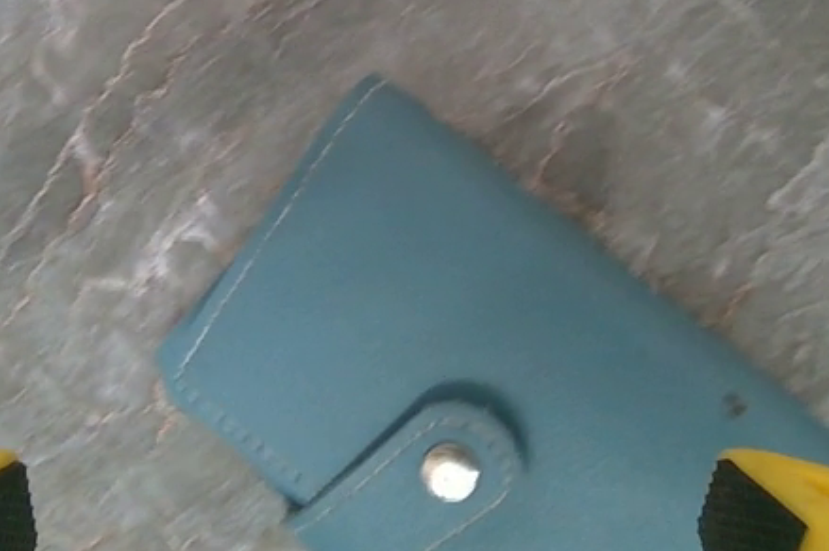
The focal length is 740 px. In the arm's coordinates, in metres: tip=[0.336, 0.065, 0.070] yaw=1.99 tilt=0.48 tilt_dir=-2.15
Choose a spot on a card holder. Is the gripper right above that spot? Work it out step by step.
Card holder: at (507, 400)
Where the gripper would land: (423, 391)
Offset right in the picture ≈ 0.015 m
Offset up in the picture ≈ 0.000 m
Picture right, in the arm's axes = (cos(yaw), sin(yaw)) = (cos(1.99), sin(1.99)) = (-0.407, 0.913)
Picture up, in the arm's axes = (-sin(yaw), cos(yaw)) = (-0.913, -0.407)
Move = offset right × picture right + offset up × picture up = 0.015 × (-0.407, 0.913) + 0.000 × (-0.913, -0.407) = (-0.006, 0.014) m
Target = tip + move = (0.336, 0.065) + (-0.006, 0.014) = (0.330, 0.079) m
Distance to move = √((-0.006)² + 0.014²) = 0.015 m
Lined up (within 0.02 m)? 0.015 < 0.02, so yes
